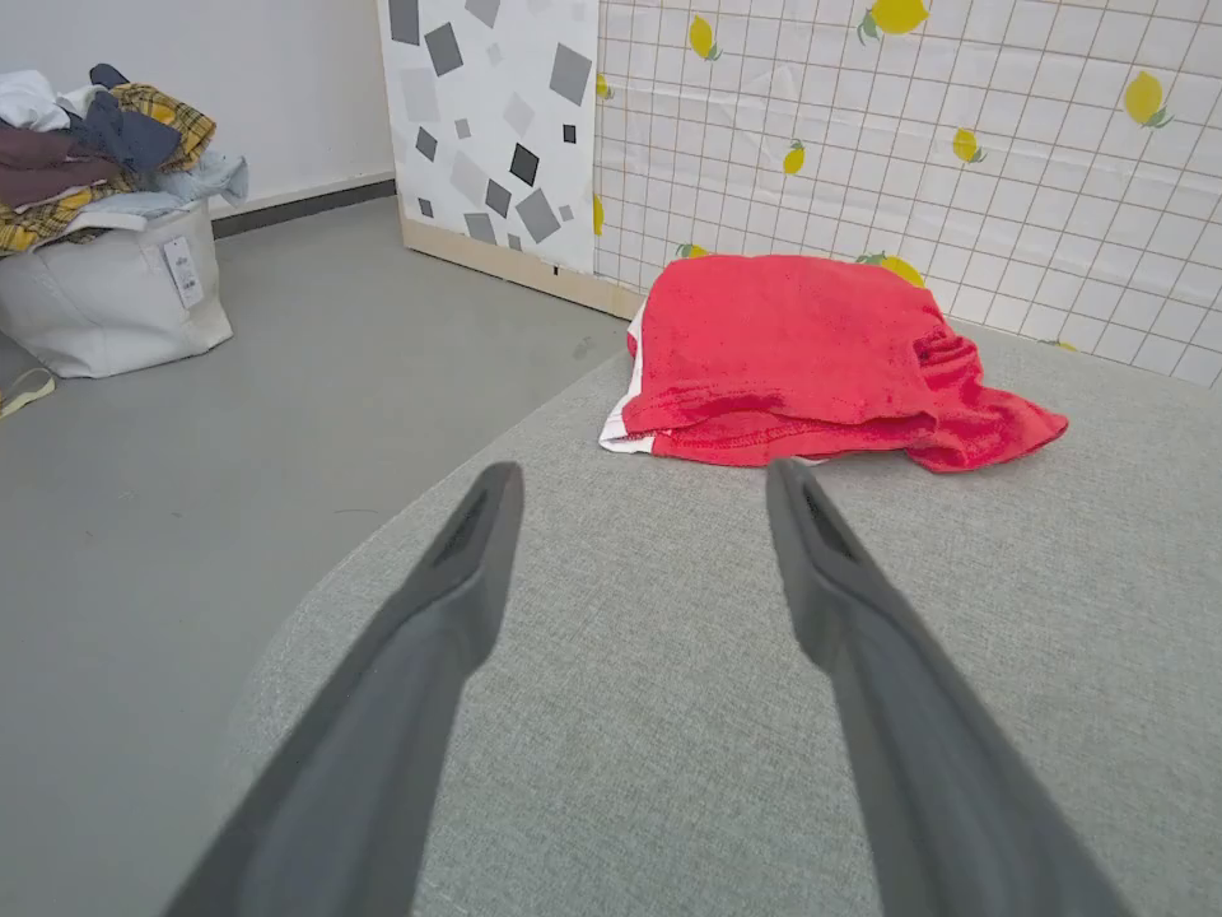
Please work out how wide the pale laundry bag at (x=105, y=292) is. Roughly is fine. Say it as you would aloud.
twenty-two centimetres
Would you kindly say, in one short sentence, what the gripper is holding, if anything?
The gripper is not holding anything.
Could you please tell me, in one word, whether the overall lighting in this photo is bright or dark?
Bright
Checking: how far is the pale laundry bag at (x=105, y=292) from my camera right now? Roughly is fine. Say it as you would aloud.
ninety-three centimetres
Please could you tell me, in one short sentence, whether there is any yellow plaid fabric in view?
Yes, there is yellow plaid fabric in the pile on the left.
